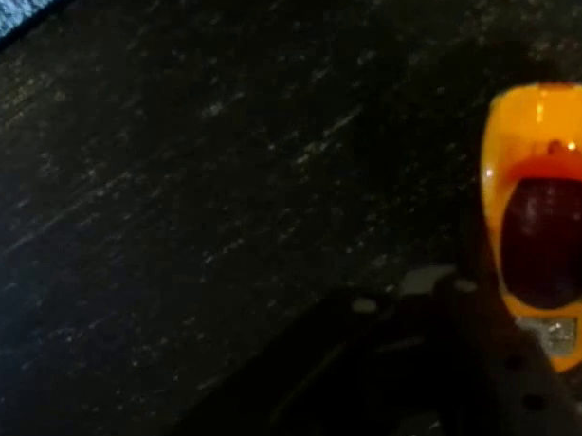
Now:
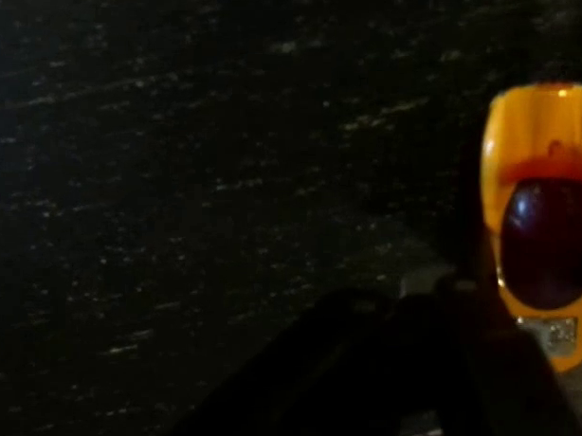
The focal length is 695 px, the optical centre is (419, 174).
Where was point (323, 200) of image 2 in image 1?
[306, 236]
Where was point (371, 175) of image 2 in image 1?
[339, 197]
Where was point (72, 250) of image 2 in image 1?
[105, 364]
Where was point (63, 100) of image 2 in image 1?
[42, 233]
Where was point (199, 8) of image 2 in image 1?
[123, 104]
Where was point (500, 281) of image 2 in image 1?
moved
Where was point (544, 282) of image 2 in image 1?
moved
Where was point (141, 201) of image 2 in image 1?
[145, 297]
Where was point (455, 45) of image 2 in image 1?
[365, 46]
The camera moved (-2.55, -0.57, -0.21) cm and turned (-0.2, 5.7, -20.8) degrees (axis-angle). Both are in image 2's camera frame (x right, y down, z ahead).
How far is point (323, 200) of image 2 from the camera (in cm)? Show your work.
Same point in image 1: (306, 236)
Lens distortion: small
Corrected for the turn = (306, 236) rotated by (0.2, -5.7, 20.8) degrees = (220, 177)
Shift in x = 220 - 323 = -103 px
Pixels from centre = 220 - 419 = -199 px
Depth = (focal length × move right - pixels from centre × move ahead) / shift = (695 × (-2.55) - (-199) × (-0.21)) / (-103) = (-1772.25 - 41.79) / (-103) = -1814.04 / (-103) = 17.6 cm
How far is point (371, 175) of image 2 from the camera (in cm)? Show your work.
Same point in image 1: (339, 197)
Lens distortion: small
Corrected for the turn = (339, 197) rotated by (0.2, -5.7, 20.8) degrees = (267, 152)
Shift in x = 267 - 371 = -104 px
Pixels from centre = 267 - 419 = -152 px
Depth = (focal length × move right - pixels from centre × move ahead) / shift = (695 × (-2.55) - (-152) × (-0.21)) / (-104) = (-1772.25 - 31.92) / (-104) = -1804.17 / (-104) = 17.3 cm
